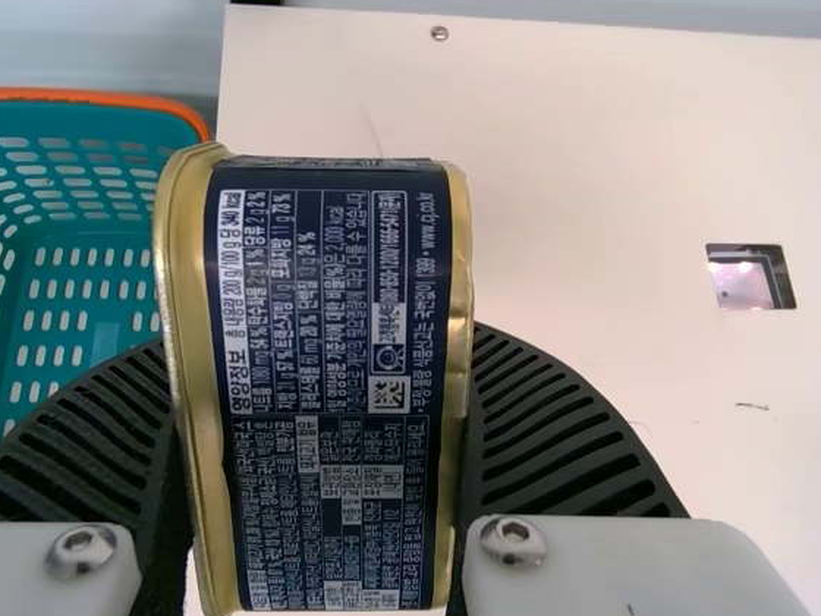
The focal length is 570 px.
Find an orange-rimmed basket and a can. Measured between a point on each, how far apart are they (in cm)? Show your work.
Orange-rimmed basket: at (49, 94), depth ≈ 46.7 cm
Can: at (326, 376), depth ≈ 9.4 cm
Gap in the image plane ≈ 32.5 cm
Depth gap = 46.7 − 9.4 = 37.3 cm
Distance = √(gap in the image plane² + depth gap²) = √(32.5² + 37.3²) = 49.5 cm
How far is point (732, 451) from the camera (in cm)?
38.2
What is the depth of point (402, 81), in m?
0.445
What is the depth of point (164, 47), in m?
0.535
